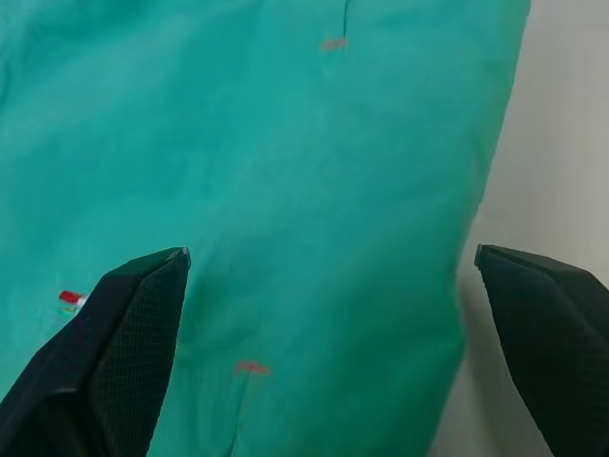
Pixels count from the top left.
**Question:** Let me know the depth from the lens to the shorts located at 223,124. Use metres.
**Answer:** 0.133 metres.

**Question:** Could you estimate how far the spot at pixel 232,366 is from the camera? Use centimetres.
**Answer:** 9.9 centimetres.

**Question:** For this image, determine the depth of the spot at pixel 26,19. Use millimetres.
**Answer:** 163 millimetres.

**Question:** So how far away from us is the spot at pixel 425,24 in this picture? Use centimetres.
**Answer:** 12.4 centimetres.

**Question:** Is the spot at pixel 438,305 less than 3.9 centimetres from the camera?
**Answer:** Nope.

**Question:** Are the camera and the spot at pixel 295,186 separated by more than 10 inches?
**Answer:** Nope.

